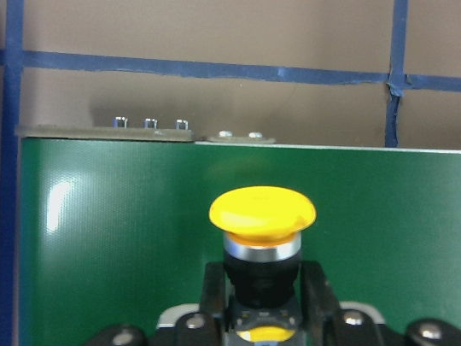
tool tip to the yellow button @ <261, 214>: 4 centimeters
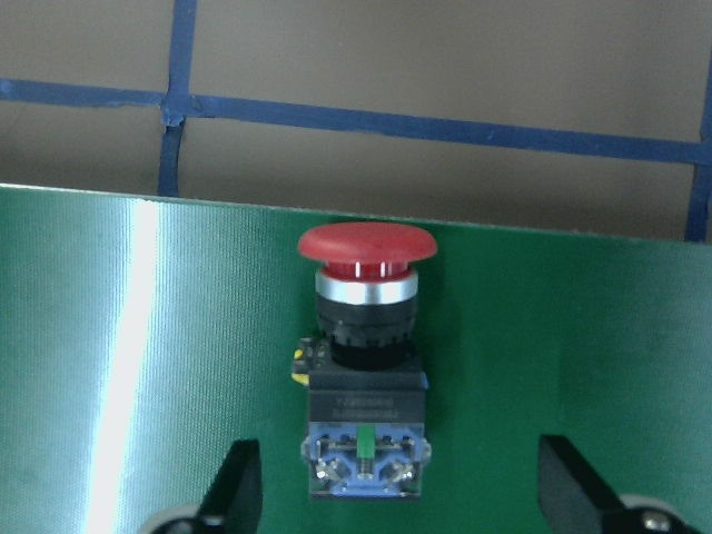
tool tip to the red button: 6 centimeters
